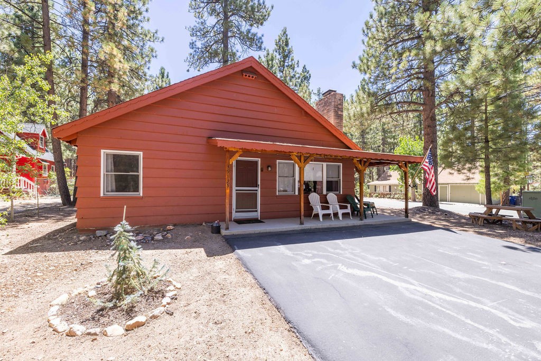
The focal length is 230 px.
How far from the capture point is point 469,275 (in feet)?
11.4

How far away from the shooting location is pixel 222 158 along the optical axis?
6789 mm

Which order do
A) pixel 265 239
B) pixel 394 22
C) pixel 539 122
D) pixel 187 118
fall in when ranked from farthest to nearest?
pixel 394 22, pixel 539 122, pixel 187 118, pixel 265 239

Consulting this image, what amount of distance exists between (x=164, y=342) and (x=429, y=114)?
40.3 ft

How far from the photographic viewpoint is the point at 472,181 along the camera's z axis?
20047 millimetres

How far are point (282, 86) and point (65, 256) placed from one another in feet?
22.6

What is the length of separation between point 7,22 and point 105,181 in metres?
10.1

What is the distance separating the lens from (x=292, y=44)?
17906mm

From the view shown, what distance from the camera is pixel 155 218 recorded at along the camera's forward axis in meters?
6.07

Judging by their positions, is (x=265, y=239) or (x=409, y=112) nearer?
(x=265, y=239)

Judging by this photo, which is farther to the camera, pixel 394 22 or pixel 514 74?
pixel 394 22

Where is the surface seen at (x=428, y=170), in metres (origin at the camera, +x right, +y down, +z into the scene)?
(5.41, -0.34, 8.00)

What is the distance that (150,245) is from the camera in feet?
15.5

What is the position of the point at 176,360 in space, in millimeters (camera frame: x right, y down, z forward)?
(-730, 1394, 1812)

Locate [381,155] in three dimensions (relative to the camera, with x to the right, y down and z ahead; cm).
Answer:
(343, -77, 726)

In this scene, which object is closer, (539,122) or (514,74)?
(514,74)

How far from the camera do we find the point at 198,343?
6.57ft

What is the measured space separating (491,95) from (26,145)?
13.5 metres

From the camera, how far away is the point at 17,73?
4.84 meters

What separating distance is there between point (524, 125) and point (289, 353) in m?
11.7

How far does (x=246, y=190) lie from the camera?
7.16m

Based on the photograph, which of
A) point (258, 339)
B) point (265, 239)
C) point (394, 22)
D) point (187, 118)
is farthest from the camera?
point (394, 22)

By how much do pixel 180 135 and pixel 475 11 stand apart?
29.5ft
